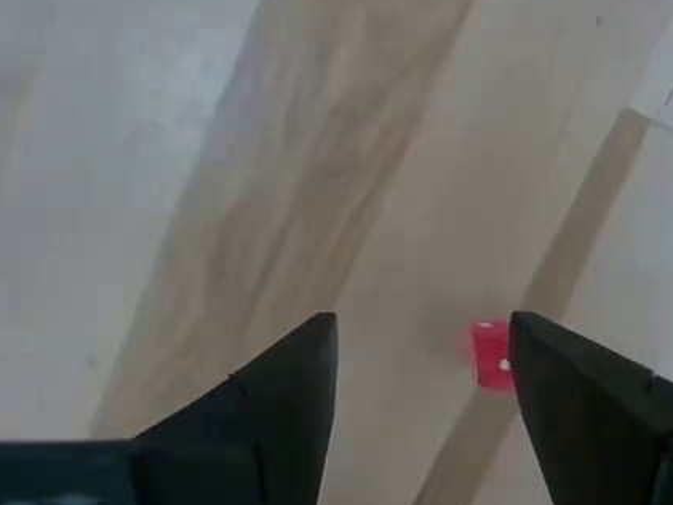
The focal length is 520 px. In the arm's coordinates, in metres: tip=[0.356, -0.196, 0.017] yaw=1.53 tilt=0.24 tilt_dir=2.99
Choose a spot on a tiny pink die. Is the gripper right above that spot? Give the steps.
Tiny pink die: pixel (489, 353)
Where the gripper would land: (419, 307)
Offset right in the picture ≈ 0.019 m
Offset up in the picture ≈ -0.012 m
Picture right, in the arm's axes = (cos(yaw), sin(yaw)) = (cos(1.53), sin(1.53)) = (0.041, 0.999)
Picture up, in the arm's axes = (-sin(yaw), cos(yaw)) = (-0.999, 0.041)
Move = offset right * picture right + offset up * picture up = 0.019 * (0.041, 0.999) + (-0.012) * (-0.999, 0.041) = (0.013, 0.018) m
Goal = tip + move = (0.356, -0.196) + (0.013, 0.018) = (0.369, -0.178) m
Distance to move = sqrt(0.013^2 + 0.018^2) = 0.022 m
Lined up (within 0.02 m)? 0.022 >= 0.02, so no
